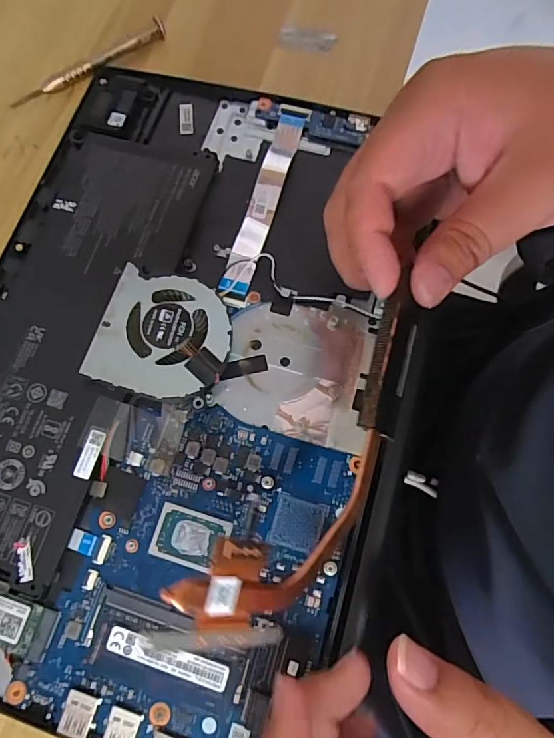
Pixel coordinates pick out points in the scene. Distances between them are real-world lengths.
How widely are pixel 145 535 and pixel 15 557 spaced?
0.061 m

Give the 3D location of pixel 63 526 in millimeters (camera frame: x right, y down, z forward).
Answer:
(-105, 77, 220)

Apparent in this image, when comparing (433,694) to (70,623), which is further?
(70,623)

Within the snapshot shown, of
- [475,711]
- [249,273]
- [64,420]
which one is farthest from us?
[249,273]

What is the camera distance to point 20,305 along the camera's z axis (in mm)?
260

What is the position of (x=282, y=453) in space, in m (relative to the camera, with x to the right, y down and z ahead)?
(0.001, 0.044, 0.241)

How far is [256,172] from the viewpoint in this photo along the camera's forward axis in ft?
0.984

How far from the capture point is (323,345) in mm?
265

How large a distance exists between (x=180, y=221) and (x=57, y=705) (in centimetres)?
25.2

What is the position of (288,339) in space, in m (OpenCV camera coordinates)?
(0.004, -0.015, 0.265)

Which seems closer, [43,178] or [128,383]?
[128,383]

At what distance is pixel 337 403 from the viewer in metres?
0.255

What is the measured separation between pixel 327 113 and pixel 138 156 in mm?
121

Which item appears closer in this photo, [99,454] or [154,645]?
[154,645]

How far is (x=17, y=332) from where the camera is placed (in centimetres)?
25.2

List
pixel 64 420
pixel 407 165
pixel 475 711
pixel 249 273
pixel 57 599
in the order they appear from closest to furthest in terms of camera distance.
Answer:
pixel 475 711, pixel 407 165, pixel 57 599, pixel 64 420, pixel 249 273

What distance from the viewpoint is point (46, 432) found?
23.4 cm

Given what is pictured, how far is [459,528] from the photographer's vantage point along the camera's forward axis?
0.326m

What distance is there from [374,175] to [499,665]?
0.264 m

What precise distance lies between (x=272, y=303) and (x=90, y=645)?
19.2 centimetres

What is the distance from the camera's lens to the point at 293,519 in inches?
9.10

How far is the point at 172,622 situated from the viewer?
20.9 centimetres

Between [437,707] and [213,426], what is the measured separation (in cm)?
14.9
